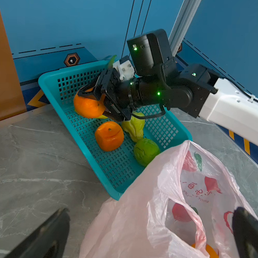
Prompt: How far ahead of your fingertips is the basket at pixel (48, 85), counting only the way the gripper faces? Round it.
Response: 37 centimetres

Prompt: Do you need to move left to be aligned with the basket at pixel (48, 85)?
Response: Yes

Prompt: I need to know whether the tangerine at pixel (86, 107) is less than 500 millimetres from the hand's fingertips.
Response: Yes

